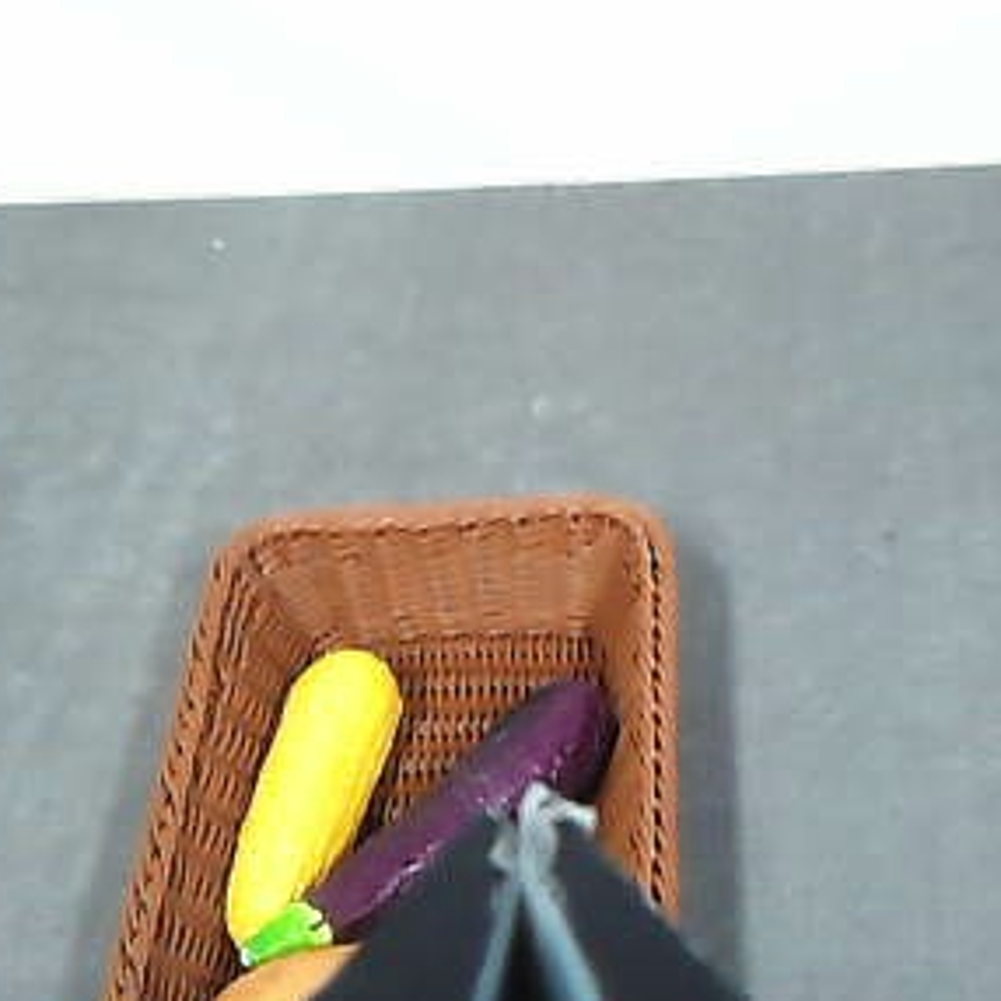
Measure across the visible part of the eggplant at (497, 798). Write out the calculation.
True size: about 13.9 cm
Edge pixels: (329, 944), (607, 704)
Size in the image = sqrt((607 - 329)^2 + (944 - 704)^2) = 367 px
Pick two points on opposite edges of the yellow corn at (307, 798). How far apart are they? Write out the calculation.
True size: about 4.1 cm
Edge pixels: (256, 780), (361, 818)
Size in the image = sqrt((361 - 256)^2 + (818 - 780)^2) = 112 px
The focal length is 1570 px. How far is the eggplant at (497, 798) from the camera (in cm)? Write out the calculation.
Depth = focal length * true size / size in the image = 1570 * 13.9 / 367 = 59.5 cm
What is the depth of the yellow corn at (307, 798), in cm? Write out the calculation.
Depth = focal length * true size / size in the image = 1570 * 4.1 / 112 = 57.5 cm
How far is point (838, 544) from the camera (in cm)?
70.6
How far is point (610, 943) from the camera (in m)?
0.103
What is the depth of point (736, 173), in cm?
88.9
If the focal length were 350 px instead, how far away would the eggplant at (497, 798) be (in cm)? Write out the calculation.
Depth = focal length * true size / size in the image = 350 * 13.9 / 367 = 13.3 cm
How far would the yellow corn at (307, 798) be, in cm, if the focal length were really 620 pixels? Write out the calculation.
Depth = focal length * true size / size in the image = 620 * 4.1 / 112 = 22.7 cm
